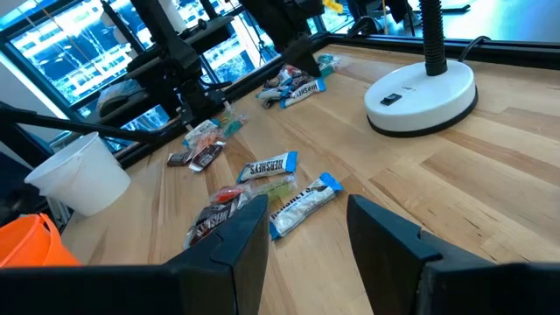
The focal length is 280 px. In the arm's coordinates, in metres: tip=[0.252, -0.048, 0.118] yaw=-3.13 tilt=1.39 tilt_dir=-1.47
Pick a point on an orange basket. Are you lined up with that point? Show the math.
Orange basket: pixel (31, 248)
Where the gripper would land, going straight down: below the picture
Error right in the picture ≈ -0.297 m
Error up in the picture ≈ 0.101 m
Picture right, in the arm's axes = (cos(yaw), sin(yaw)) = (cos(-3.13), sin(-3.13)) = (-1.000, -0.012)
Picture up, in the arm's axes = (-sin(yaw), cos(yaw)) = (0.012, -1.000)
Move = error right × picture right + error up × picture up = -0.297 × (-1.000, -0.012) + 0.101 × (0.012, -1.000) = (0.298, -0.097) m
New position = tip + move = (0.252, -0.048) + (0.298, -0.097) = (0.550, -0.145) m
Length of the move = √(0.298² + (-0.097)²) = 0.313 m
Lined up (within 0.02 m)? 0.313 ≥ 0.02, so no
